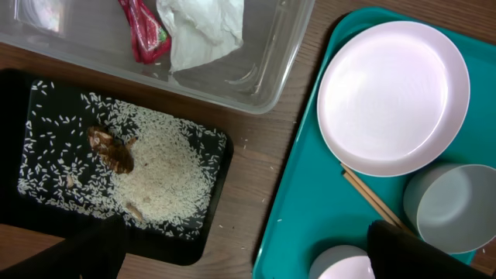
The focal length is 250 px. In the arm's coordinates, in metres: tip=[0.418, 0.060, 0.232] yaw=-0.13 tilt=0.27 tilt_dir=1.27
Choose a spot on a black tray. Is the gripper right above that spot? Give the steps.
Black tray: at (33, 216)
Going straight down, the gripper lands at: (239, 131)
Gap right in the image ≈ -0.272 m
Gap up in the image ≈ -0.114 m
Image right, in the arm's axes = (cos(yaw), sin(yaw)) = (cos(-0.13), sin(-0.13)) = (0.992, -0.130)
Image up, in the arm's axes = (-sin(yaw), cos(yaw)) = (0.130, 0.992)
Move = gap right × image right + gap up × image up = -0.272 × (0.992, -0.130) + (-0.114) × (0.130, 0.992) = (-0.285, -0.078) m
Target = tip + move = (0.418, 0.060) + (-0.285, -0.078) = (0.133, -0.018) m
Distance to move = √((-0.285)² + (-0.078)²) = 0.295 m
Lined up (within 0.02 m)? 0.295 ≥ 0.02, so no
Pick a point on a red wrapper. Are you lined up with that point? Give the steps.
Red wrapper: at (150, 39)
Going straight down, the gripper lands at: (239, 131)
Gap right in the image ≈ -0.099 m
Gap up in the image ≈ 0.108 m
Image right, in the arm's axes = (cos(yaw), sin(yaw)) = (cos(-0.13), sin(-0.13)) = (0.992, -0.130)
Image up, in the arm's axes = (-sin(yaw), cos(yaw)) = (0.130, 0.992)
Move = gap right × image right + gap up × image up = -0.099 × (0.992, -0.130) + 0.108 × (0.130, 0.992) = (-0.084, 0.120) m
Target = tip + move = (0.418, 0.060) + (-0.084, 0.120) = (0.334, 0.180) m
Distance to move = √((-0.084)² + 0.120²) = 0.146 m
Lined up (within 0.02 m)? 0.146 ≥ 0.02, so no
